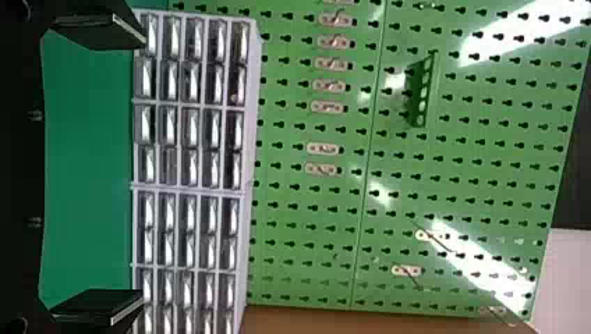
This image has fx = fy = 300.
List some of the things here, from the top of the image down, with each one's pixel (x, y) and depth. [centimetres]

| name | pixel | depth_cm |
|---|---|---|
| gray drawer storage cabinet | [197, 78] | 50.3 |
| green perforated pegboard | [411, 155] | 66.6 |

